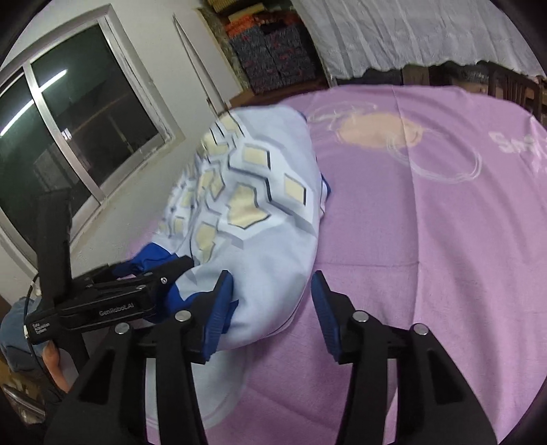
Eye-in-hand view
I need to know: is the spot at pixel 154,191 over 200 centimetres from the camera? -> nope
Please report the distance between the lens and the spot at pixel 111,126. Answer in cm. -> roughly 82.1 centimetres
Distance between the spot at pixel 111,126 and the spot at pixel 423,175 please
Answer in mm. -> roughly 1331 millimetres
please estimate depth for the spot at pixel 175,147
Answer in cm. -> roughly 107.8 centimetres
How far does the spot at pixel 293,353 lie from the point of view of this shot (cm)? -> roughly 11.8 centimetres
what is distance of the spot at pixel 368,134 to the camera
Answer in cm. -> roughly 26.9 centimetres
